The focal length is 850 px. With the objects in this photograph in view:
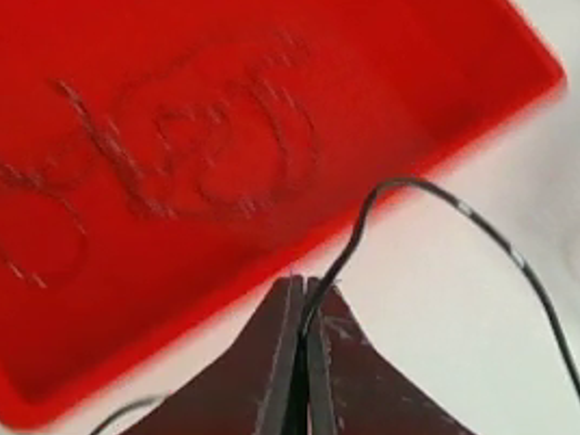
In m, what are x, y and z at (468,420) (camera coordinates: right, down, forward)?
(0.118, 0.134, 0.559)

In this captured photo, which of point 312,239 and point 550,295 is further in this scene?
point 550,295

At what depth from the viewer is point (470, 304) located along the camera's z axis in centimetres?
59.3

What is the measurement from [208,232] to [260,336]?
43.4cm

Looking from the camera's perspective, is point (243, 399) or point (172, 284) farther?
point (172, 284)

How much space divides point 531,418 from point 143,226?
28.9 centimetres

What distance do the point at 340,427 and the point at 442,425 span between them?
0.034 ft

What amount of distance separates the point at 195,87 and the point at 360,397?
50.5 cm

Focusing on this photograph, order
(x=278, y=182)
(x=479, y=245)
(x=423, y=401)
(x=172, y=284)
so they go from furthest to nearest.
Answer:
1. (x=479, y=245)
2. (x=278, y=182)
3. (x=172, y=284)
4. (x=423, y=401)

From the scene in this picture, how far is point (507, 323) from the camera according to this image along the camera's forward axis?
59.7 centimetres

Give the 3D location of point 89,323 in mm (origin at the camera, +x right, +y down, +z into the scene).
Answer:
(-116, 62, 500)

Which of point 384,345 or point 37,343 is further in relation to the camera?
point 384,345

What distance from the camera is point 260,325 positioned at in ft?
0.382

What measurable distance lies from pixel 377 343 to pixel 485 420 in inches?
3.52

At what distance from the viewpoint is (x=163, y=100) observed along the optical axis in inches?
22.33

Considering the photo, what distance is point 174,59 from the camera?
58.1 cm

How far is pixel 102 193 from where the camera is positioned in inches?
20.88

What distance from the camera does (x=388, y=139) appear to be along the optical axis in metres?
0.613

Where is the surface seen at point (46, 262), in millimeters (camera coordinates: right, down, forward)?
(-143, 27, 505)

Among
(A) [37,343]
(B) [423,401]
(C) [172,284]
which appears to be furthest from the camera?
(C) [172,284]

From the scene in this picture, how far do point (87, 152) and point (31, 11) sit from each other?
0.352ft

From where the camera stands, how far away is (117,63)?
1.860ft

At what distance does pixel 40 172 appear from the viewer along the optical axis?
0.523 metres
